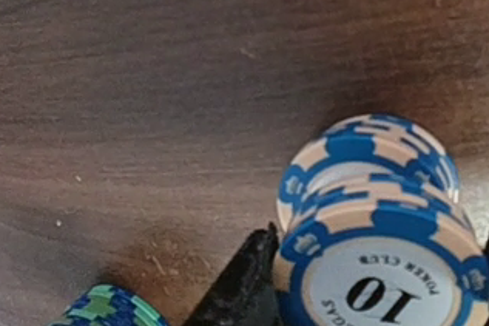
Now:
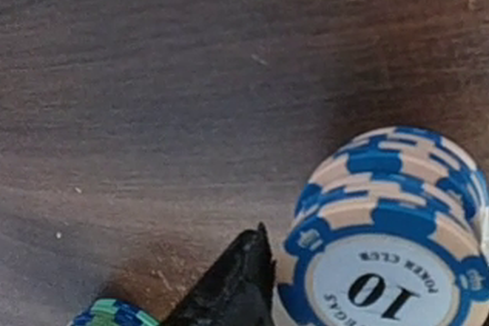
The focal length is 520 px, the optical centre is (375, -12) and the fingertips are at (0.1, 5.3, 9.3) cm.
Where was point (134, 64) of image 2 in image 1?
[134, 58]
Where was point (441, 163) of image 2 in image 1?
[412, 146]
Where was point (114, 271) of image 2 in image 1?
[111, 256]
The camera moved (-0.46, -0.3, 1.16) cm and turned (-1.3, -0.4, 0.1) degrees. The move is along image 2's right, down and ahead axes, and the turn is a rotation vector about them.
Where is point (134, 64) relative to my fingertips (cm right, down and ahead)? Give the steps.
Match in image 1: (134, 58)
Lens distortion: large, but it mostly cancels out here
Corrected for the turn = (134, 58) rotated by (1.3, 0.4, -0.1) degrees = (139, 46)
Disparity in y = 46 - 64 = -18 px
Pixels from centre = 46 - (-12) = 58 px
Depth = (focal length · move down - pixels from centre · move ahead) / disparity = (520 · (-0.3) - 58 · 1.16) / (-18) = (-156 - 67.28) / (-18) = -223.28 / (-18) = 12.4 cm
Right of the camera ≈ -6.2 cm
Down from the camera ≈ 1.9 cm
Offset = (right, down, depth) - fingertips = (-6.2, 1.9, 12.4) - (0.1, 5.3, 9.3) = (-6.3, -3.4, 3.1) cm
Between the fingers? no
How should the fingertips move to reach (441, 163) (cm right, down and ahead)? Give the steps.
Match in image 1: (412, 146)
Lens distortion: small
Corrected for the turn = (412, 146) rotated by (1.3, 0.4, -0.1) degrees = (416, 133)
Disparity in y = 133 - 163 = -30 px
Pixels from centre = 133 - (-12) = 145 px
Depth = (focal length · move down - pixels from centre · move ahead) / disparity = (520 · (-0.3) - 145 · 1.16) / (-30) = (-156 - 168.2) / (-30) = -324.2 / (-30) = 10.8 cm
Right of the camera ≈ 1.4 cm
Down from the camera ≈ 3.8 cm
Offset = (right, down, depth) - fingertips = (1.4, 3.8, 10.8) - (0.1, 5.3, 9.3) = (1.3, -1.5, 1.5) cm
Between the fingers? no
